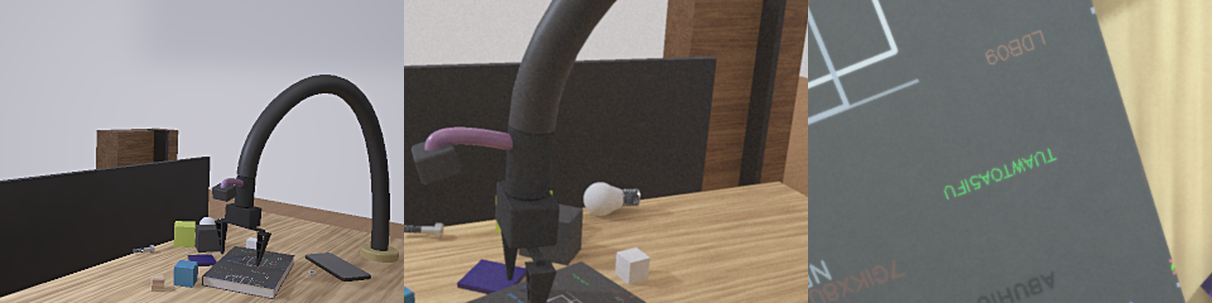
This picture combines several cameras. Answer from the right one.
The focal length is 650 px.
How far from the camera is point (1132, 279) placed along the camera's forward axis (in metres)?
0.17

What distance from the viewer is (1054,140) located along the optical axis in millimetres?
160

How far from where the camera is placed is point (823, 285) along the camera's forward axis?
16.1 centimetres

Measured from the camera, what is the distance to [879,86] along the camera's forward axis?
0.15m

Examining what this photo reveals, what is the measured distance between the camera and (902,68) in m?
0.15

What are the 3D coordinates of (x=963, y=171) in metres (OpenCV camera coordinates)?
(-0.011, 0.005, 0.159)

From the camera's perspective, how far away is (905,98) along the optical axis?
0.506 ft

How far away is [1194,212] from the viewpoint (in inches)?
7.42

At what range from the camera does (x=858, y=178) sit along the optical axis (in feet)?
0.51

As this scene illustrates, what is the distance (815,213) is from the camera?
0.16 m
